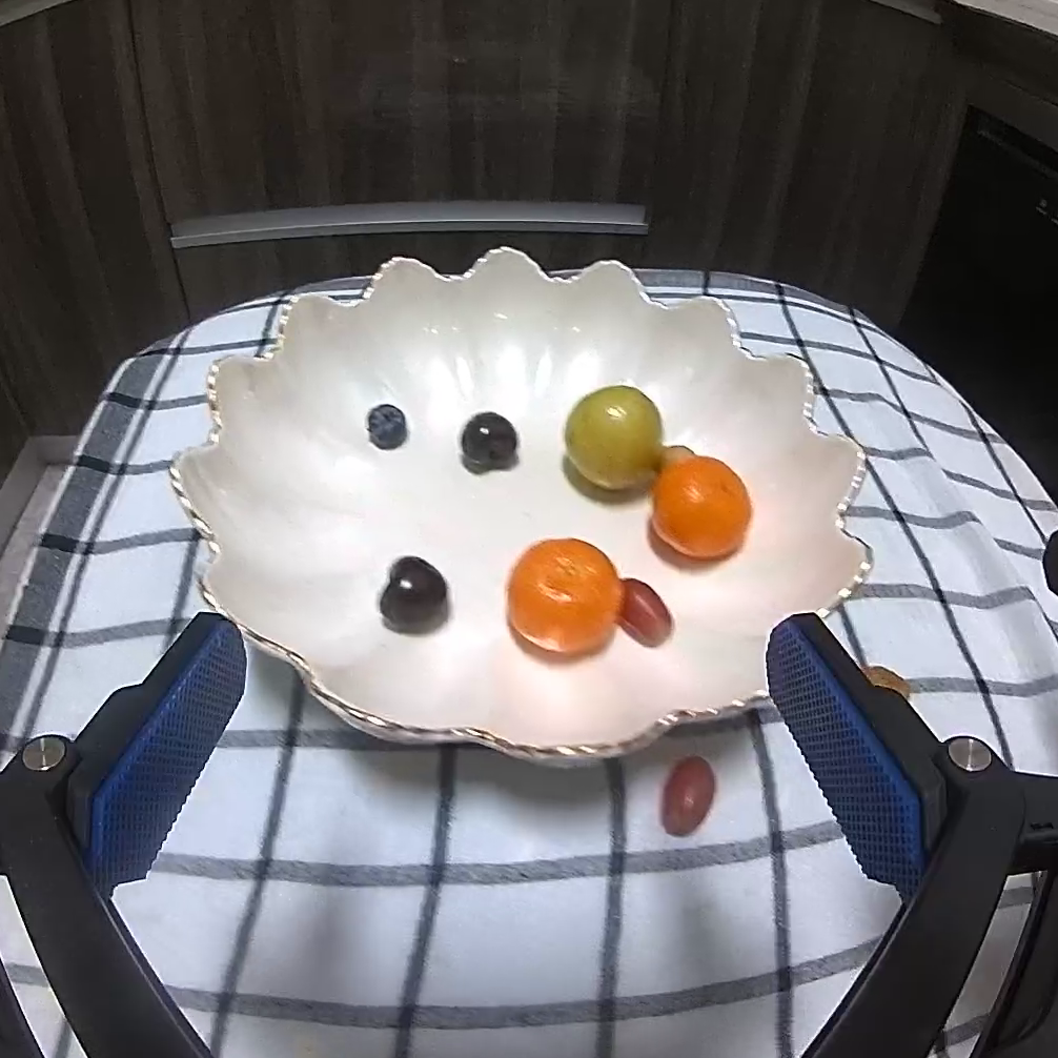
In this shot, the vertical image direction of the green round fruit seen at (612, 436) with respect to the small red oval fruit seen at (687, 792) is up.
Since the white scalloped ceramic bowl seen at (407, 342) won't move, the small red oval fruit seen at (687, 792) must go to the left in the image to meet it.
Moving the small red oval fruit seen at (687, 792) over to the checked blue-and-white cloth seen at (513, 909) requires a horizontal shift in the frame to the left.
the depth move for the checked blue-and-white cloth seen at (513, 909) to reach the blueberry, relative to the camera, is farther
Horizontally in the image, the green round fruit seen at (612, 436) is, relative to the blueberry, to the right.
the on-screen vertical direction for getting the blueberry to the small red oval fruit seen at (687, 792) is down
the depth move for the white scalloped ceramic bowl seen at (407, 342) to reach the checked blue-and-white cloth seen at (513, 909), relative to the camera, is closer
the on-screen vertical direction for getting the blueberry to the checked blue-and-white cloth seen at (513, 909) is down
